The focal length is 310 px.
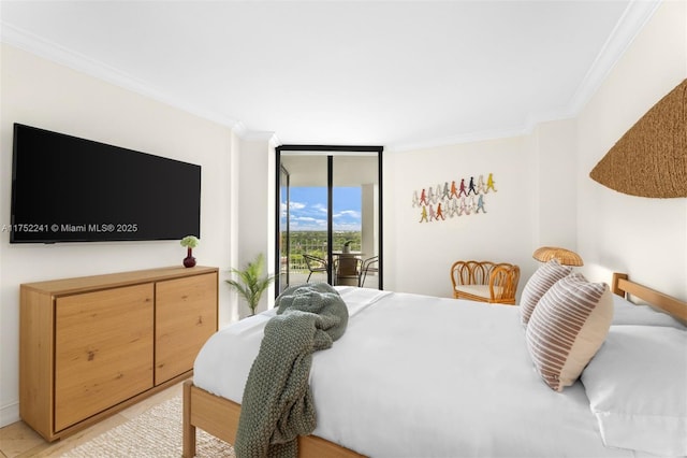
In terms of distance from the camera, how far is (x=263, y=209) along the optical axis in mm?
4148

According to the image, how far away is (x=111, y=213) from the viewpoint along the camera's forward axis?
2480mm

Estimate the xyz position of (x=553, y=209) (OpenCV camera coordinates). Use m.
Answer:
(2.31, -0.22, 3.42)

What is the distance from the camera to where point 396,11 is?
72.9 inches

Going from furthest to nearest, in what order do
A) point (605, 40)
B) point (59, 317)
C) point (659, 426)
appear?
point (605, 40) → point (59, 317) → point (659, 426)

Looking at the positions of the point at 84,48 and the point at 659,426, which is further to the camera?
the point at 84,48

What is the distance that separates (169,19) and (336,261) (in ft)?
11.8

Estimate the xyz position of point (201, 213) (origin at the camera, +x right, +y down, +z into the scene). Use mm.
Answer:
(-1571, -172, 3436)

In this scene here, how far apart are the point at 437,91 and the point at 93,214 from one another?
3068 millimetres

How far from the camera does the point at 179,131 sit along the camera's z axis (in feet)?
10.5

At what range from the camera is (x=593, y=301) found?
1.12 meters

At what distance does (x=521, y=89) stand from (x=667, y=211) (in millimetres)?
1727

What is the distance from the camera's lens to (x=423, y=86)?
9.20ft

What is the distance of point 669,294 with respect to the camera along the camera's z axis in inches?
64.3

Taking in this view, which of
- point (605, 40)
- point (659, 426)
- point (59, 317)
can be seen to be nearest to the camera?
point (659, 426)

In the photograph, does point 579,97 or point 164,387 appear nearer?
point 164,387

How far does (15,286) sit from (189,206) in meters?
1.41

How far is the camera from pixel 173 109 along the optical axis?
3125mm

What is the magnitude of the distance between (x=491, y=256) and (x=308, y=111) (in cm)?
289

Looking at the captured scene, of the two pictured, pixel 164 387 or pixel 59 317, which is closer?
pixel 59 317

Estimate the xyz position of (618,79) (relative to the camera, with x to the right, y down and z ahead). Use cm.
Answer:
(201, -109, 227)

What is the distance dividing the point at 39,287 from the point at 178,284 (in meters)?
0.84

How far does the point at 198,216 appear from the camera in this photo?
328 centimetres
